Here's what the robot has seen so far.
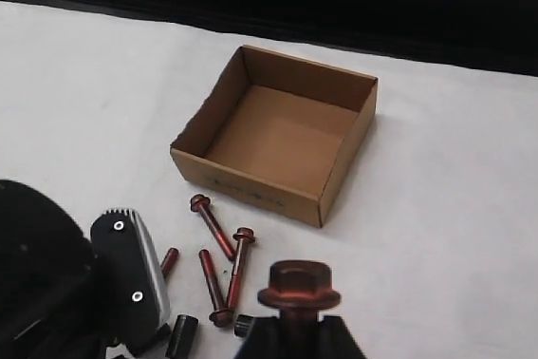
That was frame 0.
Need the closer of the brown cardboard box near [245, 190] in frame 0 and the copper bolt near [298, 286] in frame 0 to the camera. The copper bolt
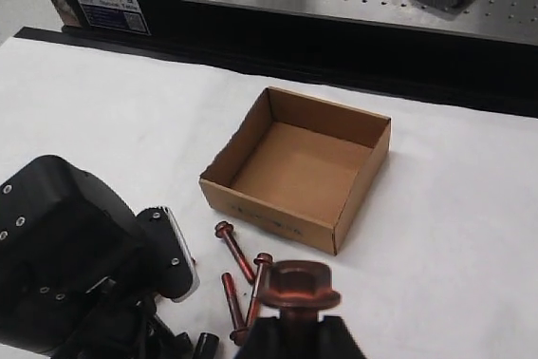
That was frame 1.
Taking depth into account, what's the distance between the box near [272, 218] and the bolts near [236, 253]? About 4.9 cm
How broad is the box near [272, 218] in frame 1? About 15.6 cm
